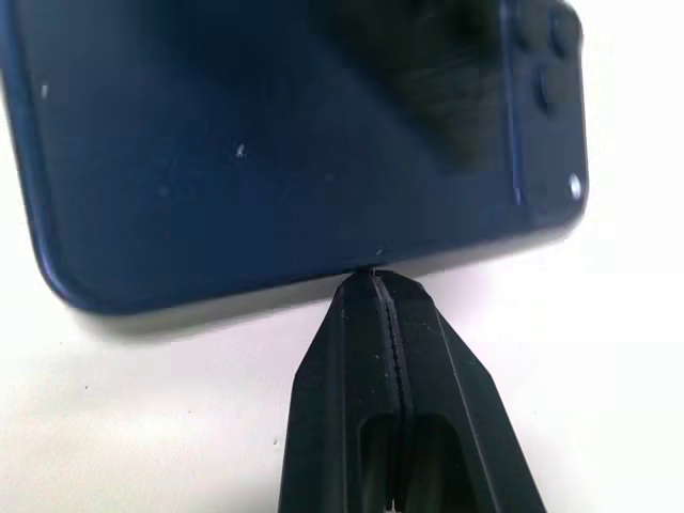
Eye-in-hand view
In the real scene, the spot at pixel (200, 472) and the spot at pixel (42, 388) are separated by 35 mm, point to point.
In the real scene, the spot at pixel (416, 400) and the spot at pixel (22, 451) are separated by 73 mm, point to point.
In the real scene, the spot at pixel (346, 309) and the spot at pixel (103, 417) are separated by 54 mm, point to point.
